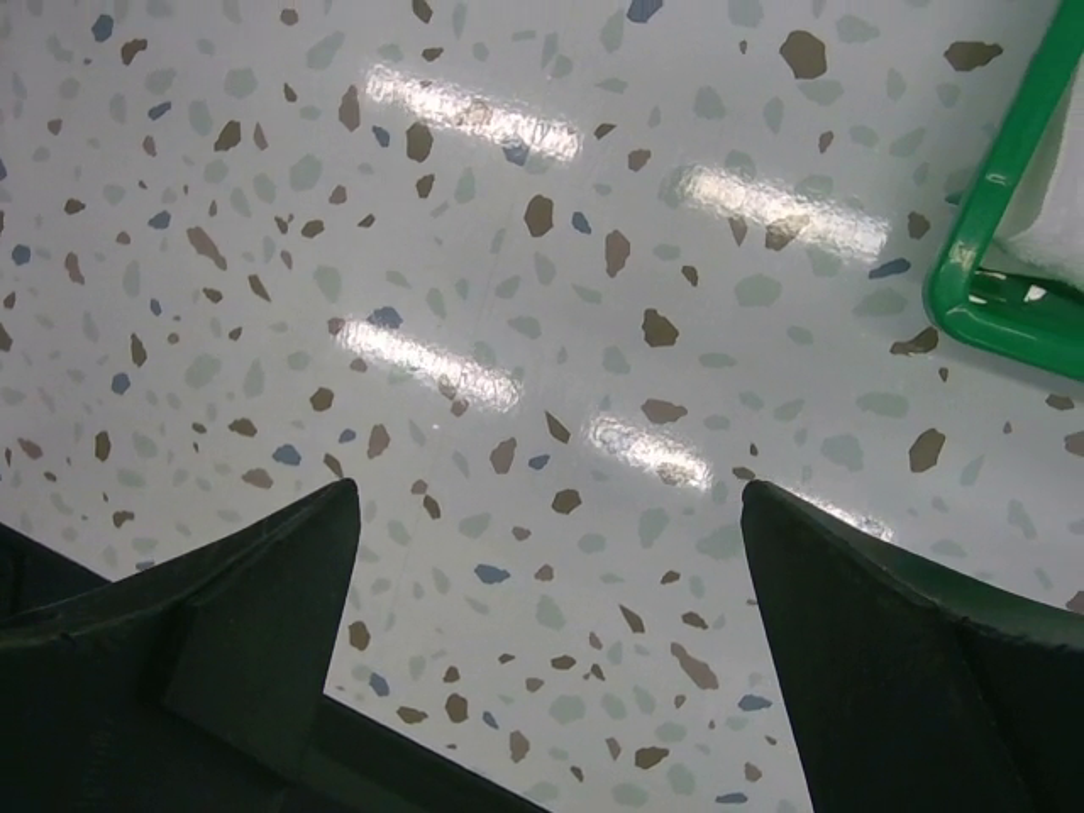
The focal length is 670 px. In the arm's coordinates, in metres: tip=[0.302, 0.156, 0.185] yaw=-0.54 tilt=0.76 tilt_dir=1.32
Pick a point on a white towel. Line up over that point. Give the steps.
White towel: at (1040, 229)
Going straight down, the gripper lands at: (652, 400)
Error right in the image ≈ 0.135 m
Error up in the image ≈ 0.069 m
Image right, in the arm's axes = (cos(yaw), sin(yaw)) = (cos(-0.54), sin(-0.54)) = (0.858, -0.514)
Image up, in the arm's axes = (-sin(yaw), cos(yaw)) = (0.514, 0.858)
Move = error right × image right + error up × image up = 0.135 × (0.858, -0.514) + 0.069 × (0.514, 0.858) = (0.151, -0.010) m
Target = tip + move = (0.302, 0.156) + (0.151, -0.010) = (0.453, 0.146) m
Length of the move = √(0.151² + (-0.010)²) = 0.151 m
Already lined up (within 0.02 m)? 0.151 ≥ 0.02, so no
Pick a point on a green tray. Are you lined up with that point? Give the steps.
Green tray: at (991, 312)
Going straight down, the gripper lands at: (652, 400)
Error right in the image ≈ 0.121 m
Error up in the image ≈ 0.041 m
Image right, in the arm's axes = (cos(yaw), sin(yaw)) = (cos(-0.54), sin(-0.54)) = (0.858, -0.514)
Image up, in the arm's axes = (-sin(yaw), cos(yaw)) = (0.514, 0.858)
Move = error right × image right + error up × image up = 0.121 × (0.858, -0.514) + 0.041 × (0.514, 0.858) = (0.125, -0.027) m
Target = tip + move = (0.302, 0.156) + (0.125, -0.027) = (0.427, 0.129) m
Length of the move = √(0.125² + (-0.027)²) = 0.128 m
Lined up (within 0.02 m)? 0.128 ≥ 0.02, so no
